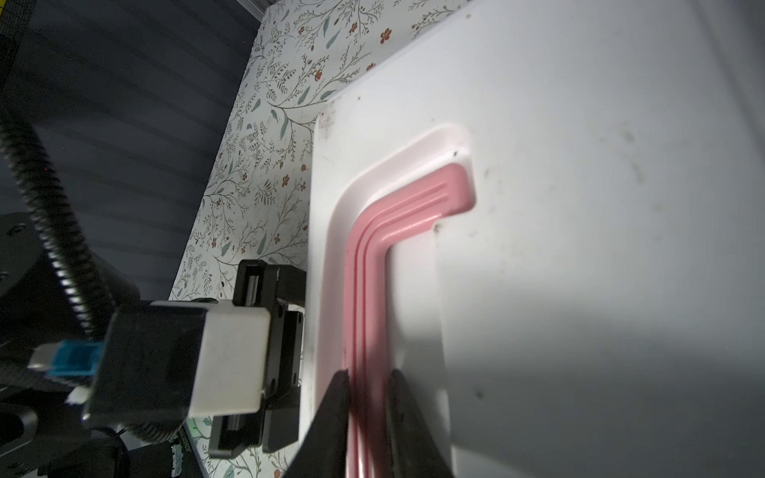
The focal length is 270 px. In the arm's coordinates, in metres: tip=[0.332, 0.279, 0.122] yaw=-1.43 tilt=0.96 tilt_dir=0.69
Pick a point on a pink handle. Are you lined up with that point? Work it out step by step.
Pink handle: pixel (369, 256)
Spot straight below the gripper: (365, 386)
Gap right in the picture ≈ 0.003 m
Gap up in the picture ≈ 0.043 m
Picture right, in the arm's axes = (cos(yaw), sin(yaw)) = (cos(-1.43), sin(-1.43)) = (0.140, -0.990)
Picture up, in the arm's axes = (-sin(yaw), cos(yaw)) = (0.990, 0.140)
Move = gap right × picture right + gap up × picture up = 0.003 × (0.140, -0.990) + 0.043 × (0.990, 0.140) = (0.043, 0.003) m
Goal = tip + move = (0.332, 0.279) + (0.043, 0.003) = (0.375, 0.282) m
Distance to move = √(0.043² + 0.003²) = 0.043 m
Lined up (within 0.02 m)? 0.043 ≥ 0.02, so no
